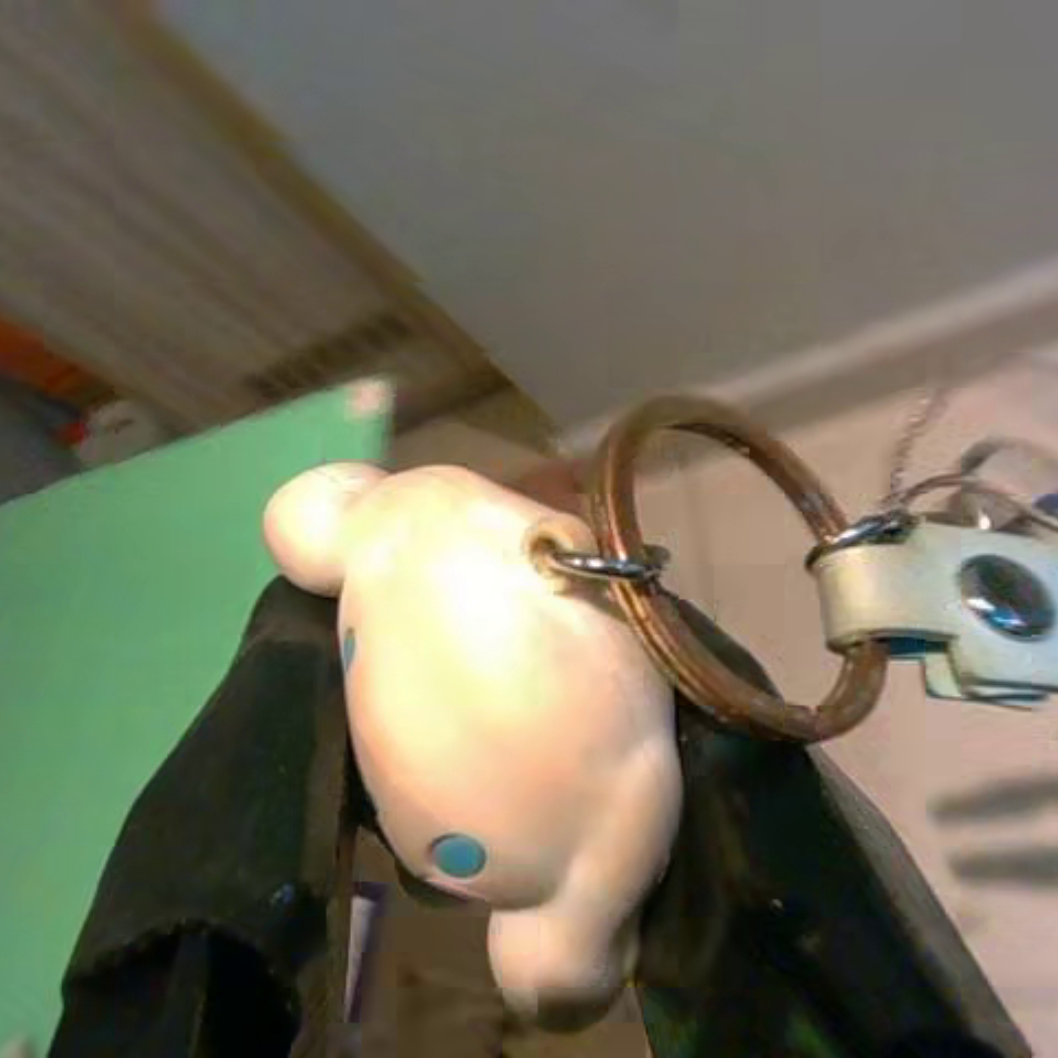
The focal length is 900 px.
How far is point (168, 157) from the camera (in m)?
0.862
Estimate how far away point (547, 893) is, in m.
0.065
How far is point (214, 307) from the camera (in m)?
1.041
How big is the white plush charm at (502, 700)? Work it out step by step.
True size ≈ 4.4 cm
Edges: (411, 473), (618, 991)
Size in the image = √((618 − 411)² + (991 − 473)²) = 558 px
